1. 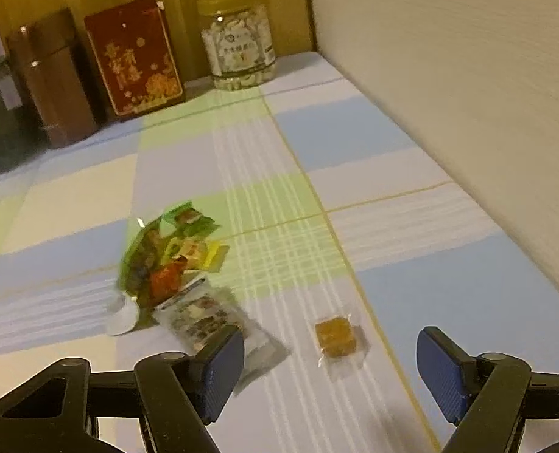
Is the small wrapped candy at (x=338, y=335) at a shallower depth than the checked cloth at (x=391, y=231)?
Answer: yes
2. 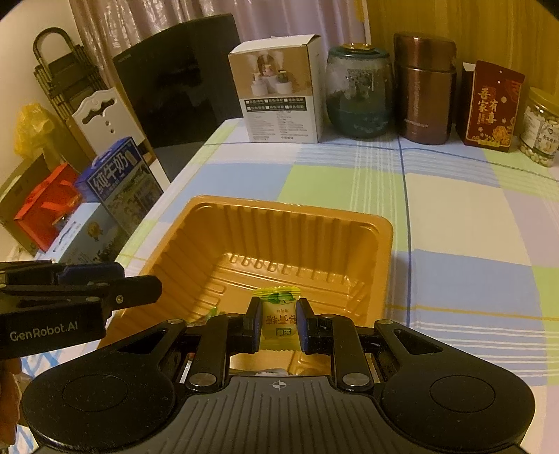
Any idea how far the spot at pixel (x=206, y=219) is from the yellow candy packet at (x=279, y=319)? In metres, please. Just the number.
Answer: 0.178
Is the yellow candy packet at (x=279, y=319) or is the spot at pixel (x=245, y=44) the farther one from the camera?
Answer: spot at pixel (x=245, y=44)
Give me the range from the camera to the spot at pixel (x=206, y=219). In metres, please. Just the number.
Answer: 0.280
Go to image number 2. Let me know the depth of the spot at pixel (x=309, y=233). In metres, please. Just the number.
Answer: 0.248
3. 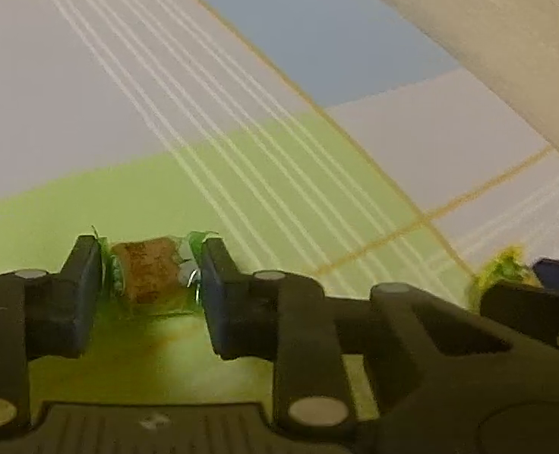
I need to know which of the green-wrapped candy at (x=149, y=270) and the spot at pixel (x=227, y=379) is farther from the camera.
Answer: spot at pixel (x=227, y=379)
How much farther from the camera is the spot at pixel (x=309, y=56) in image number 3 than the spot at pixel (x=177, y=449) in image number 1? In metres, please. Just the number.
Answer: 0.220
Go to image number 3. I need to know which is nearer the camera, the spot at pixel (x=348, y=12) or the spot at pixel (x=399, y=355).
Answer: spot at pixel (x=399, y=355)
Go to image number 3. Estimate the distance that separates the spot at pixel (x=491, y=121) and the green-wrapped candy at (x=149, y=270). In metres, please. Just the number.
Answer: 0.220
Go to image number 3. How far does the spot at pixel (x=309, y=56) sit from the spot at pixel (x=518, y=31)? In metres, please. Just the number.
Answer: 0.124
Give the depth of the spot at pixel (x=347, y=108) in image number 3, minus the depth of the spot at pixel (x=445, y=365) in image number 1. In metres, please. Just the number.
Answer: 0.164
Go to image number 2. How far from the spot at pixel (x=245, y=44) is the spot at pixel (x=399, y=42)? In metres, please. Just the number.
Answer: 0.262
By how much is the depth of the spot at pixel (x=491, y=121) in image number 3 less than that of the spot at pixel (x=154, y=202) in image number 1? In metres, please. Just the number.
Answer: 0.156
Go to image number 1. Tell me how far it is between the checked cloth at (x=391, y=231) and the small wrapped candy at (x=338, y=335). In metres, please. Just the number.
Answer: 0.113
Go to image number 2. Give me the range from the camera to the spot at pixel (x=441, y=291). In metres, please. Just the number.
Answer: 0.224
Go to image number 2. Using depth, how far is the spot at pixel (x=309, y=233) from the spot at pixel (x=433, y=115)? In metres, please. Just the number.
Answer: 0.327
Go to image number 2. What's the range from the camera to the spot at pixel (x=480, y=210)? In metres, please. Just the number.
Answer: 0.276
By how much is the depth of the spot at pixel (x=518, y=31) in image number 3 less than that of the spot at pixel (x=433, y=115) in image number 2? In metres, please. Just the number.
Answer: 0.059
